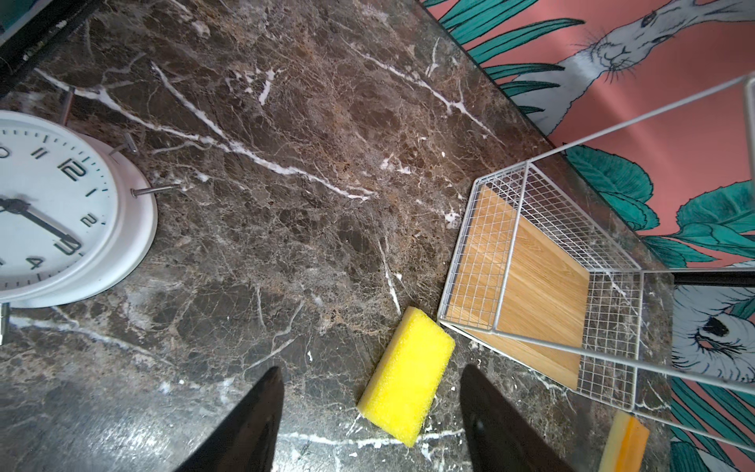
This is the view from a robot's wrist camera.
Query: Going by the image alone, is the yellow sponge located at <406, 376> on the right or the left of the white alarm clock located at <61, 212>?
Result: Right.
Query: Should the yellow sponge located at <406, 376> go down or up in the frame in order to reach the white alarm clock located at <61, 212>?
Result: Up.
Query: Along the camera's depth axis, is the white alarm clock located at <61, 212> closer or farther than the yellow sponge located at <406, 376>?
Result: Closer.
